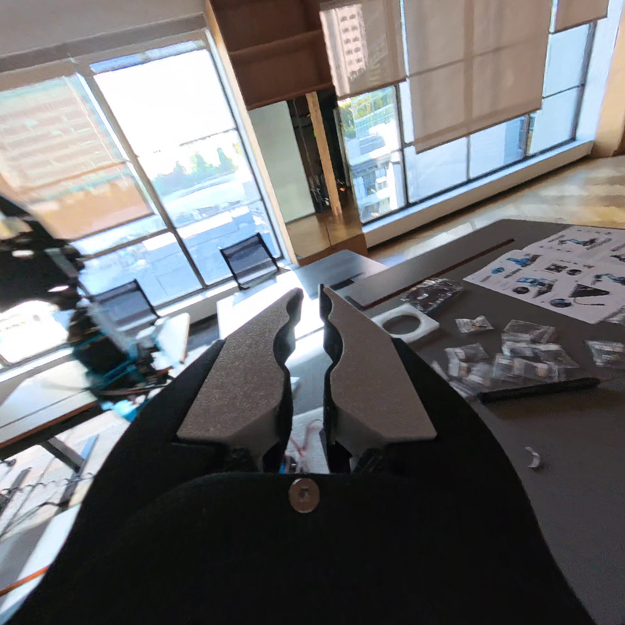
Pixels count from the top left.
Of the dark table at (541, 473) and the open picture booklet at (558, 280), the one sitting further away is the open picture booklet.
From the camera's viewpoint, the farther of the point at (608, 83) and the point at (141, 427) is the point at (608, 83).
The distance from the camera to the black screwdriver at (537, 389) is 39cm.
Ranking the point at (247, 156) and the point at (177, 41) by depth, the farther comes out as the point at (247, 156).
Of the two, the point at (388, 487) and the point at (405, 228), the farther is the point at (405, 228).
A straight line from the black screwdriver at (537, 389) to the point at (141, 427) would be 51cm long.
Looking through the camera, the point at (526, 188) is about 431cm away.
